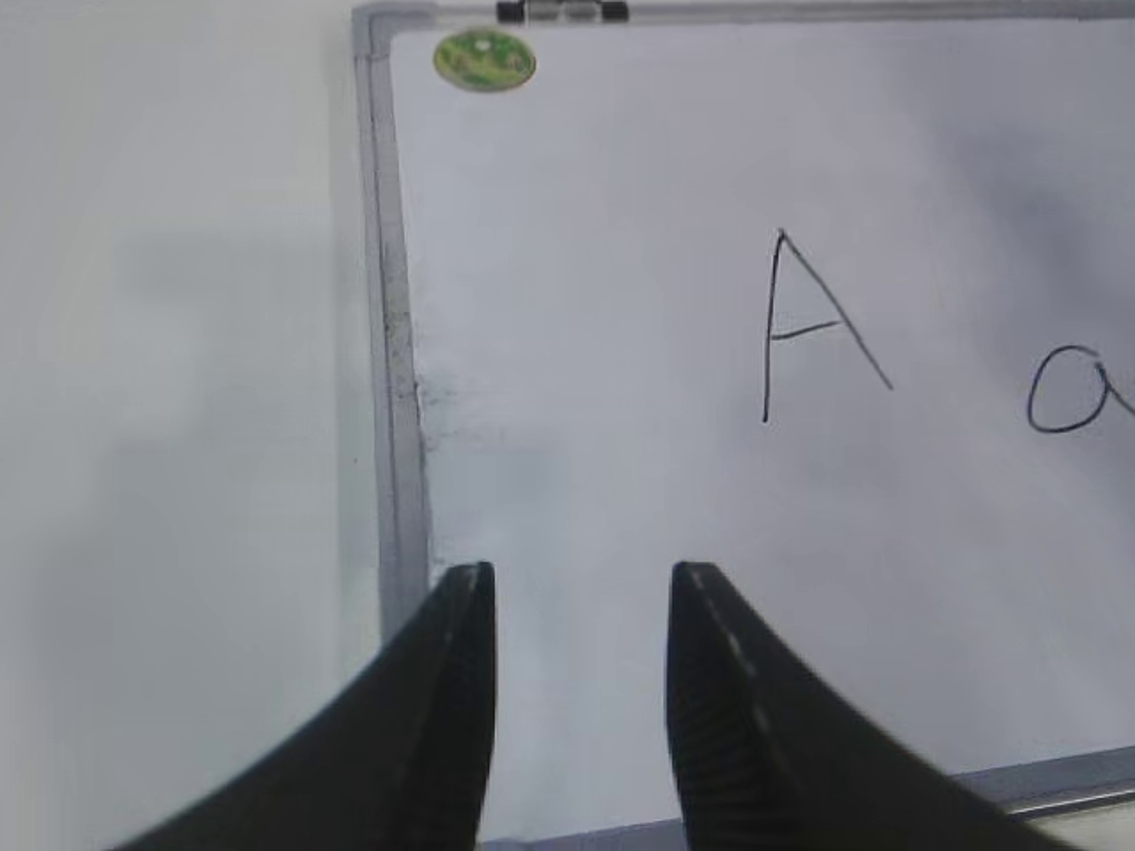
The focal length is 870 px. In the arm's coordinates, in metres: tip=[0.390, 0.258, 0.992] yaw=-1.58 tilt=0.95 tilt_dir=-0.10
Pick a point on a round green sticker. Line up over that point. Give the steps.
Round green sticker: at (479, 61)
Where the gripper would land: (499, 819)
Offset right in the image ≈ -0.031 m
Offset up in the image ≈ 0.371 m
Image right, in the arm's axes = (cos(yaw), sin(yaw)) = (cos(-1.58), sin(-1.58)) = (-0.009, -1.000)
Image up, in the arm's axes = (-sin(yaw), cos(yaw)) = (1.000, -0.009)
Move = offset right × image right + offset up × image up = -0.031 × (-0.009, -1.000) + 0.371 × (1.000, -0.009) = (0.371, 0.028) m
New position = tip + move = (0.390, 0.258) + (0.371, 0.028) = (0.761, 0.286) m
Distance to move = √(0.371² + 0.028²) = 0.372 m
Lined up to begin with (within 0.02 m)? 0.372 ≥ 0.02, so no
